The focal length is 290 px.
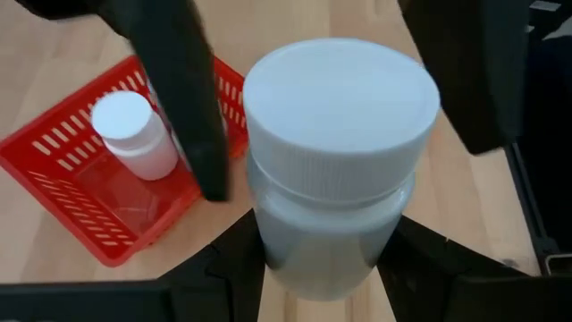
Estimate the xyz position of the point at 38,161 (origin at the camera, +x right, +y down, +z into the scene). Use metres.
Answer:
(-0.173, -0.002, 0.198)

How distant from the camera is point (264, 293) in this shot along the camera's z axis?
0.220 m

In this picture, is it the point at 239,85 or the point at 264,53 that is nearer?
the point at 239,85

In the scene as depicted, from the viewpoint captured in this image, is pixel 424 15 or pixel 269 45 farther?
pixel 269 45

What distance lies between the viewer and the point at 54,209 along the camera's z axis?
170mm

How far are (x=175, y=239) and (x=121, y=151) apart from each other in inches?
3.15

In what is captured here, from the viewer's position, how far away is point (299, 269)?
0.241 ft

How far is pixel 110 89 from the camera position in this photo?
215mm

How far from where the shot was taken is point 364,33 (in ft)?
1.125

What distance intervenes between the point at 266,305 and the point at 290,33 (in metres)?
0.277

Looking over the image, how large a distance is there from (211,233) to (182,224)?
24 mm

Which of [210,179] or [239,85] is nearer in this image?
[210,179]

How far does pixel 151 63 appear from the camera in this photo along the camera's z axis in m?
0.057

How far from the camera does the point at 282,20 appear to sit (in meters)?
0.333

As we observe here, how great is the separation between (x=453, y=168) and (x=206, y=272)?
11.43 inches

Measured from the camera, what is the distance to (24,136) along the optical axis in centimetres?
18.6

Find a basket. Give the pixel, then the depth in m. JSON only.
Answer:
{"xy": [62, 179], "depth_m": 0.217}

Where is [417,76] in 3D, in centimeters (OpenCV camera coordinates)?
(2.4, -1.6, 5.3)
